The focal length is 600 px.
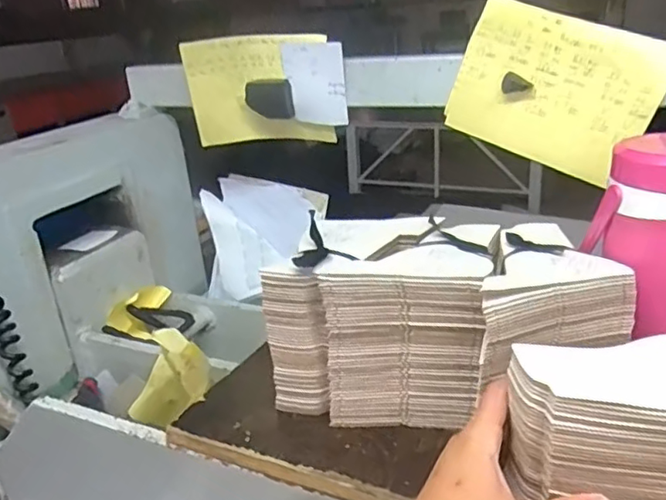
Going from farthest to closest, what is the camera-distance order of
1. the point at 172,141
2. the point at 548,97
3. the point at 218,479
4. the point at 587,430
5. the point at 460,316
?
1. the point at 172,141
2. the point at 218,479
3. the point at 548,97
4. the point at 460,316
5. the point at 587,430

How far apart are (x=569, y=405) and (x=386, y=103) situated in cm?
52.0

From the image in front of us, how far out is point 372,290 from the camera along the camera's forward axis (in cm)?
50.5

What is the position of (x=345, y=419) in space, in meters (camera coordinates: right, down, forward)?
(0.012, 0.154, 0.545)

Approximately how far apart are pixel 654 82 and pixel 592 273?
282 mm

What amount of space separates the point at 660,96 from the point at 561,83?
0.103 m

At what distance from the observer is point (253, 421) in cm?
56.5

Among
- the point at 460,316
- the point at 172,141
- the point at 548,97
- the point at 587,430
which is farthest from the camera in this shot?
the point at 172,141

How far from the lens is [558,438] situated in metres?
0.382

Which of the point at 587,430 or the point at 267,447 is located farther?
the point at 267,447

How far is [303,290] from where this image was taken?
1.726 ft

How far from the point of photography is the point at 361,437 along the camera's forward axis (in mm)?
534

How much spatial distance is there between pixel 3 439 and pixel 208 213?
0.460 m

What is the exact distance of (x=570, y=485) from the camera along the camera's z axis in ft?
1.296

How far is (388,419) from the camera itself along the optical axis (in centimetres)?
54.4

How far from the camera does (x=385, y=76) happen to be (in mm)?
780

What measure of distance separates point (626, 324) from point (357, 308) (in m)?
0.219

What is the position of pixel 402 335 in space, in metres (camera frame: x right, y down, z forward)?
(0.060, 0.073, 0.516)

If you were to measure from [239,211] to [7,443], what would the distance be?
471 mm

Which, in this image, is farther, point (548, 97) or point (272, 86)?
point (272, 86)

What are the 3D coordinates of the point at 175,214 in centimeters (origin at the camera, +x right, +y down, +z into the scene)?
(-27.0, -6.1, 103.1)

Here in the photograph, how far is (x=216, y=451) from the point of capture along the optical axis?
0.541 m
